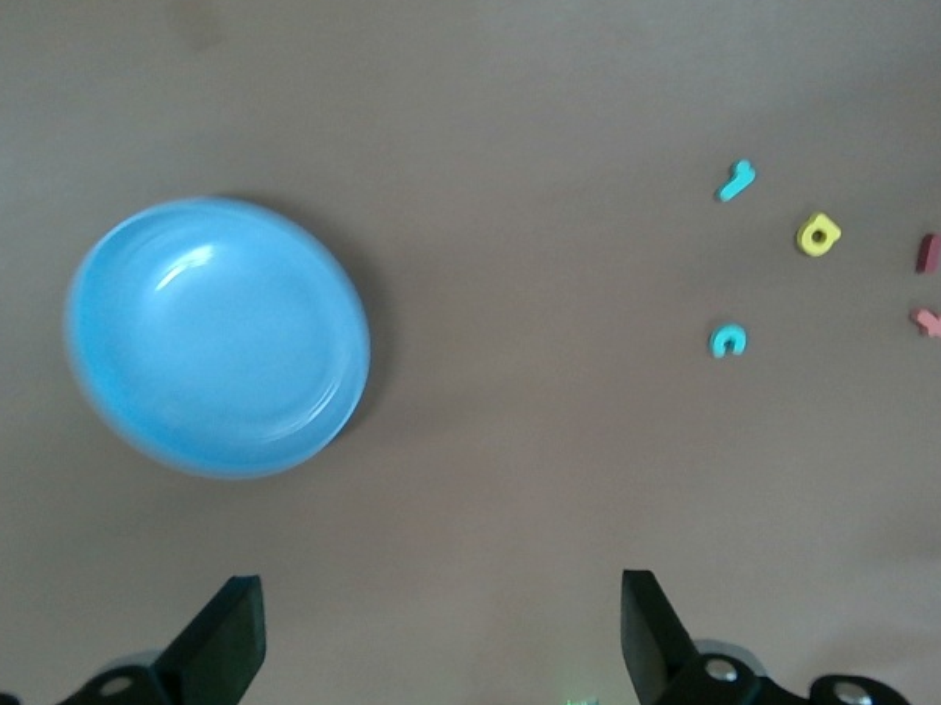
What is the depth gap between the gripper fingertips and the blue plate near (218, 329), along the approach direction only? Answer in inches.

Estimated 10.5 inches.

Say whether the arm needs to shift left or right to align with the blue plate near (218, 329).

Left!

